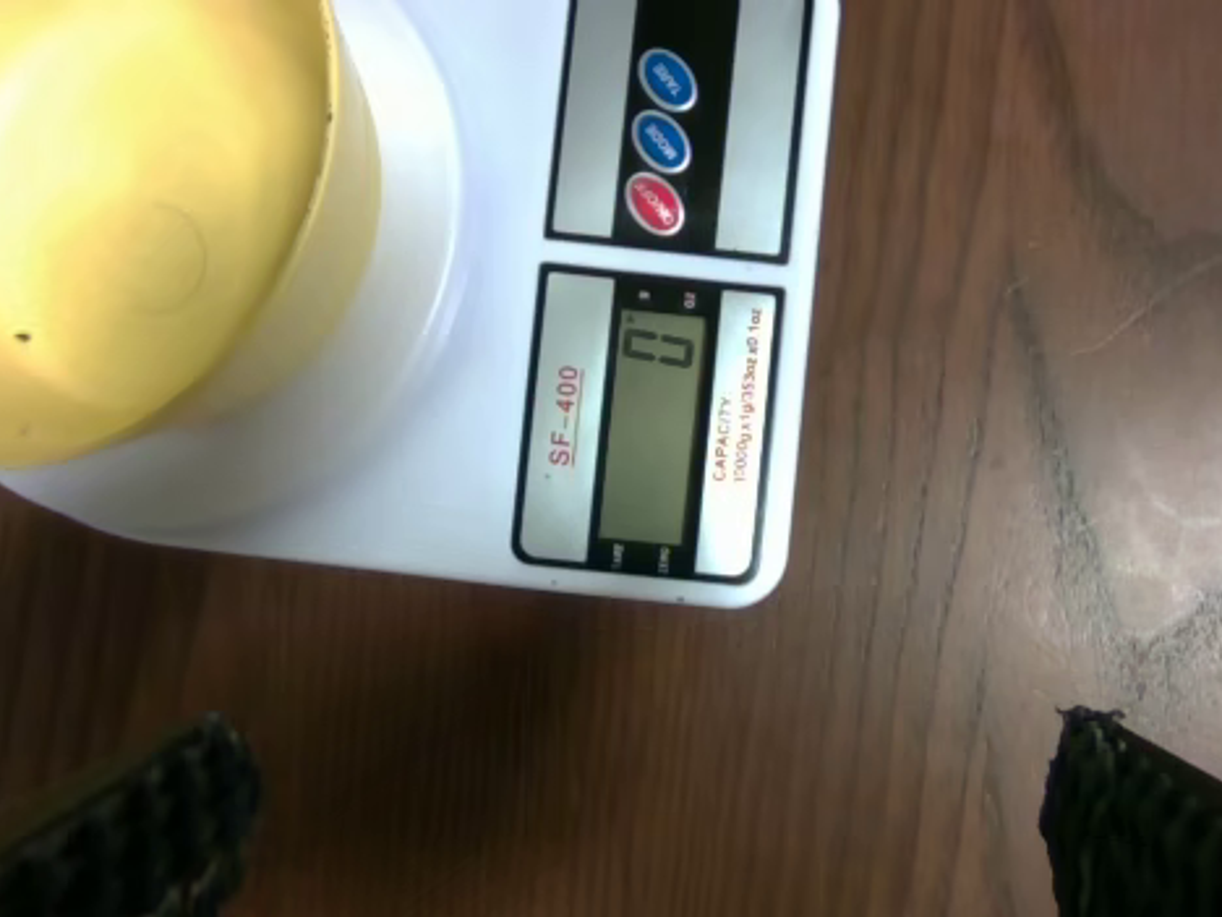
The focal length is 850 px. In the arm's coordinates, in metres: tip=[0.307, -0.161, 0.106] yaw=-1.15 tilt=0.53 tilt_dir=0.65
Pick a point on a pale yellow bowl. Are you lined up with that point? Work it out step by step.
Pale yellow bowl: at (97, 160)
Going straight down, the gripper lands at: (712, 636)
Error right in the picture ≈ -0.132 m
Error up in the picture ≈ 0.105 m
Picture right, in the arm's axes = (cos(yaw), sin(yaw)) = (cos(-1.15), sin(-1.15)) = (0.408, -0.913)
Picture up, in the arm's axes = (-sin(yaw), cos(yaw)) = (0.913, 0.408)
Move = error right × picture right + error up × picture up = -0.132 × (0.408, -0.913) + 0.105 × (0.913, 0.408) = (0.042, 0.163) m
Goal = tip + move = (0.307, -0.161) + (0.042, 0.163) = (0.349, 0.002) m
Length of the move = √(0.042² + 0.163²) = 0.168 m
Lined up (within 0.02 m)? 0.168 ≥ 0.02, so no
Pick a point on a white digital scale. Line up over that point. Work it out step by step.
White digital scale: at (528, 434)
Going straight down, the gripper lands at: (712, 636)
Error right in the picture ≈ -0.040 m
Error up in the picture ≈ 0.048 m
Picture right, in the arm's axes = (cos(yaw), sin(yaw)) = (cos(-1.15), sin(-1.15)) = (0.408, -0.913)
Picture up, in the arm's axes = (-sin(yaw), cos(yaw)) = (0.913, 0.408)
Move = error right × picture right + error up × picture up = -0.040 × (0.408, -0.913) + 0.048 × (0.913, 0.408) = (0.028, 0.056) m
Goal = tip + move = (0.307, -0.161) + (0.028, 0.056) = (0.335, -0.105) m
Length of the move = √(0.028² + 0.056²) = 0.063 m
Lined up already (within 0.02 m)? 0.063 ≥ 0.02, so no
